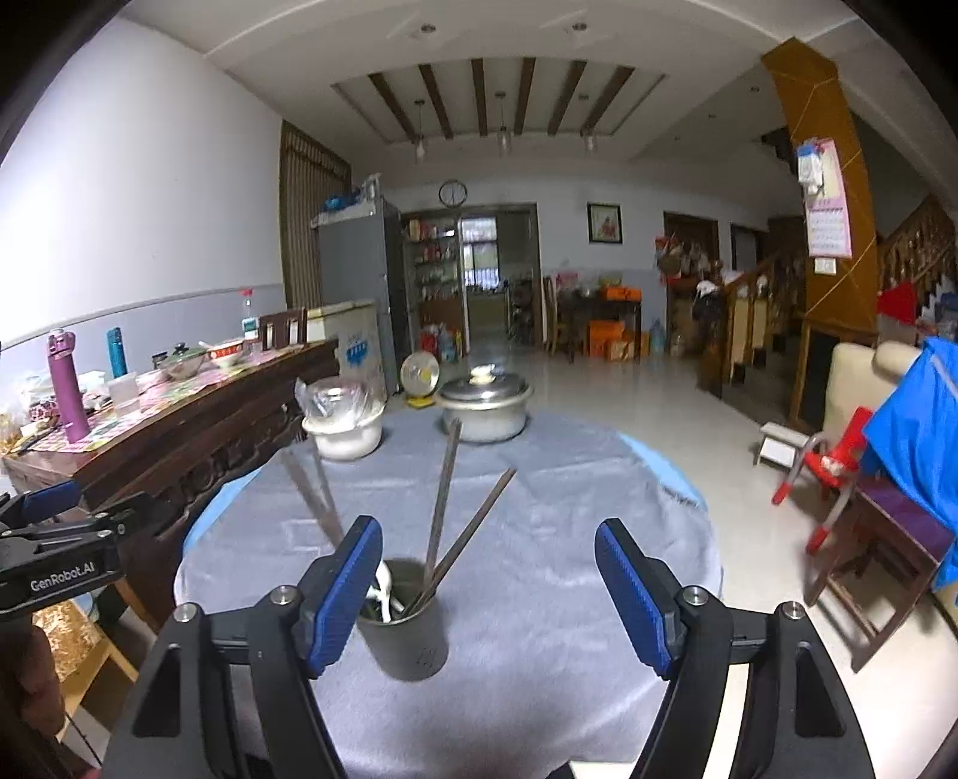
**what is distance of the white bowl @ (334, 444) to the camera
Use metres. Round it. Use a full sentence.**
Measured from the camera, the white bowl @ (334, 444) is 0.70 m away.

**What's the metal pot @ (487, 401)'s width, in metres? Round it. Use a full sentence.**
The metal pot @ (487, 401) measures 0.20 m across.

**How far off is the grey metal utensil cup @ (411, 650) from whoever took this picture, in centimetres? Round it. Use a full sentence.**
The range from the camera to the grey metal utensil cup @ (411, 650) is 26 cm.

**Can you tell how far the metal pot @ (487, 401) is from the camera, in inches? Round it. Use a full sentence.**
Relative to the camera, the metal pot @ (487, 401) sits at a depth of 29 in.

